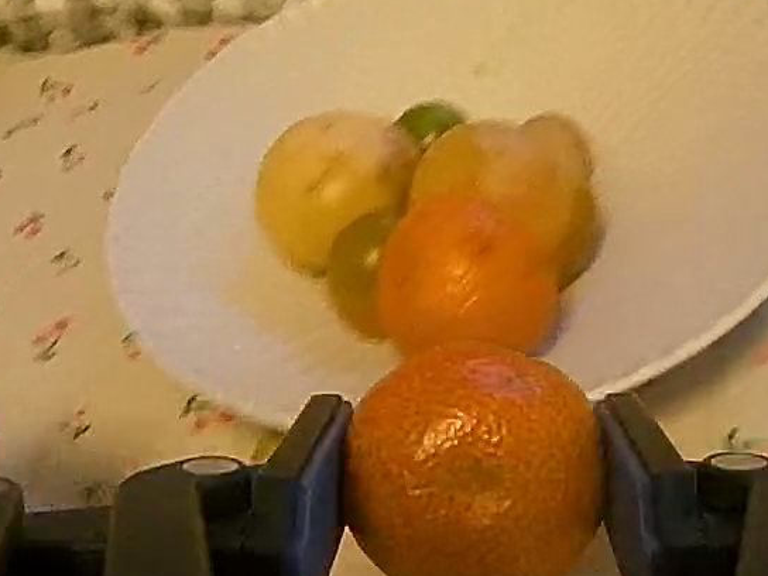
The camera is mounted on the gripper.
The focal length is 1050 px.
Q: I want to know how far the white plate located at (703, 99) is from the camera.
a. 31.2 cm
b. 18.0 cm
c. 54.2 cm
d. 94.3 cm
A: a
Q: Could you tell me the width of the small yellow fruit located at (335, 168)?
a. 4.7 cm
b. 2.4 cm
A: a
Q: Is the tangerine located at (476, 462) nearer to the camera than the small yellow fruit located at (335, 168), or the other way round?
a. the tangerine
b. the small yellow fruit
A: a
